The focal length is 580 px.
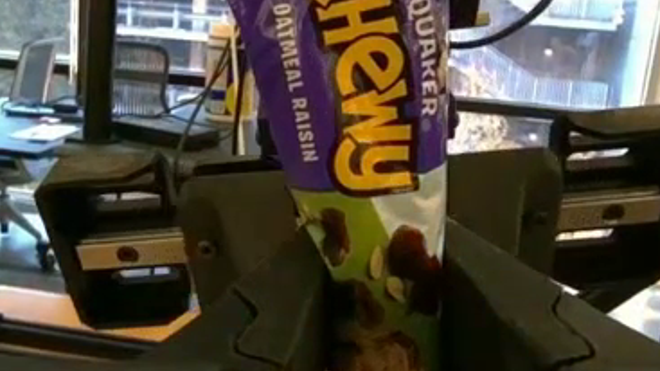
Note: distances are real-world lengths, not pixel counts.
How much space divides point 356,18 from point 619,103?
11.881 feet

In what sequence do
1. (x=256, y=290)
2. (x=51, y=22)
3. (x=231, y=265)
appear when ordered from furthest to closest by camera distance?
(x=51, y=22), (x=231, y=265), (x=256, y=290)

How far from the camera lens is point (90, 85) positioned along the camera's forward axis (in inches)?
37.39

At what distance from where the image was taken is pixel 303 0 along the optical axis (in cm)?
7.7

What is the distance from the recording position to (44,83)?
9.277 feet

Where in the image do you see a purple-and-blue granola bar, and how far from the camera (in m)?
[342, 80], 0.079 m

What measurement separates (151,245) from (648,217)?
0.504 ft

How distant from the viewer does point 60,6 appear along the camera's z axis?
3137mm

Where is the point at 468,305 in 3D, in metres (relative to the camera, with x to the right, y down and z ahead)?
(0.018, 0.016, 0.079)

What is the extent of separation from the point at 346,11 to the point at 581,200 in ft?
0.426

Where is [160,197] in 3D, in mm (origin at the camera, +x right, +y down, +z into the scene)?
(-53, 3, 180)

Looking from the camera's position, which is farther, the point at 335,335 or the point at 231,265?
the point at 231,265

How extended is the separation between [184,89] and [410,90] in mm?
3242

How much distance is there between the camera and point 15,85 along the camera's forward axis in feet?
8.630

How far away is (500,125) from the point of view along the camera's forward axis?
3362 mm

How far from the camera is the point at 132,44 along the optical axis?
3097mm

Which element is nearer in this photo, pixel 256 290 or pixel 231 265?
pixel 256 290

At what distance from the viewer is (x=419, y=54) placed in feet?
0.257
